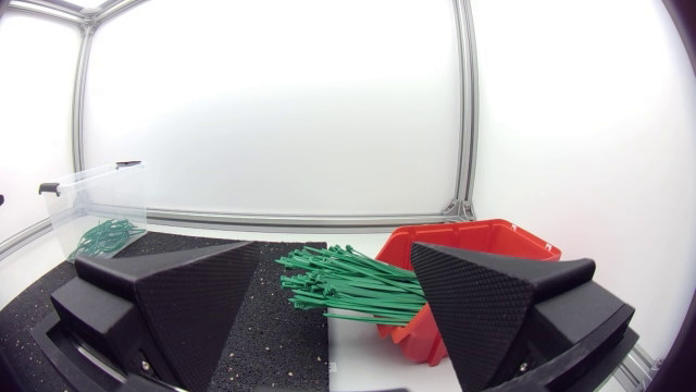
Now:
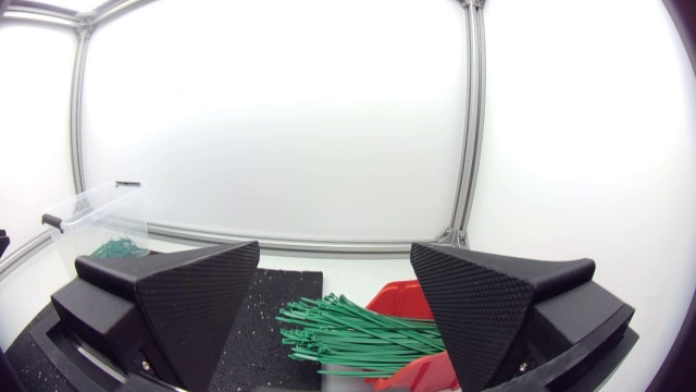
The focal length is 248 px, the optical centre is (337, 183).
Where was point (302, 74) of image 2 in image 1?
[301, 52]
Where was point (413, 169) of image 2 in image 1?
[414, 139]
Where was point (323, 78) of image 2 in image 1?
[321, 55]
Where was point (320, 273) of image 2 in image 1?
[324, 243]
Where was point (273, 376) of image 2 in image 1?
[272, 340]
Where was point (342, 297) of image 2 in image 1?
[348, 248]
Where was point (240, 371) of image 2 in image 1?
[235, 336]
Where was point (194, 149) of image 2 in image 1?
[195, 129]
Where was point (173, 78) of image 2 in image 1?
[176, 63]
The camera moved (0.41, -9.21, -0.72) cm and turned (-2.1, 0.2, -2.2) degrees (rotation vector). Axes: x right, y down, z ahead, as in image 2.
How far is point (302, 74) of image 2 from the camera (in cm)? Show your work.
In image 1: (301, 52)
Lens distortion: too large to triangulate
Depth by eye: about 54.8 cm
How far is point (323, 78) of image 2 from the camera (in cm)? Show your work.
In image 1: (321, 55)
Lens distortion: too large to triangulate
Depth by eye: about 55.3 cm
